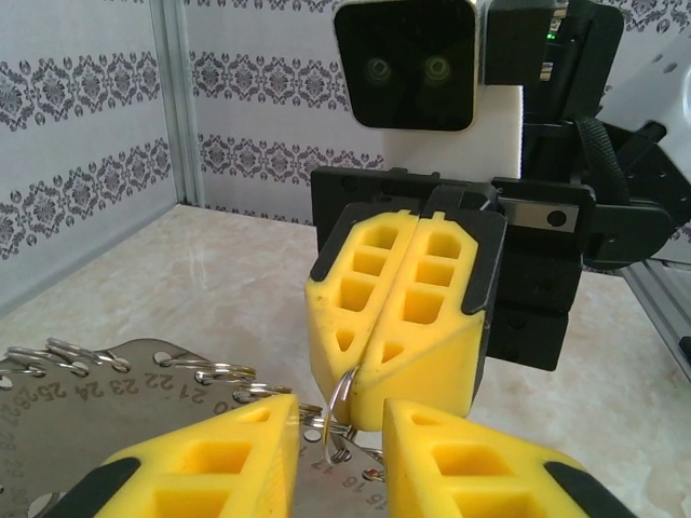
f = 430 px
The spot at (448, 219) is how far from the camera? 131 mm
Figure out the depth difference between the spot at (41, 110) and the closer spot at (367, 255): 375 mm
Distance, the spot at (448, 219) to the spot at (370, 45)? 58 mm
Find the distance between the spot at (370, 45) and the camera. 129 mm
